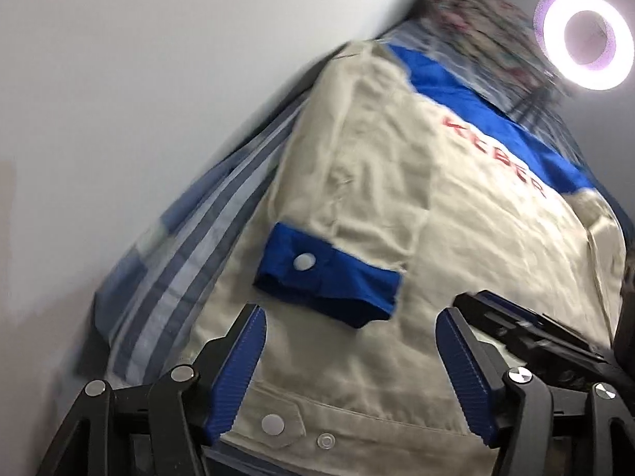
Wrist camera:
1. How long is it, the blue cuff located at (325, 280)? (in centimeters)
9.6
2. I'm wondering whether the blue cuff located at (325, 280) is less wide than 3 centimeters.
no
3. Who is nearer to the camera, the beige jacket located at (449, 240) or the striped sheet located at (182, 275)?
striped sheet
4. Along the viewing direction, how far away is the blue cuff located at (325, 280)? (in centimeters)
20.7
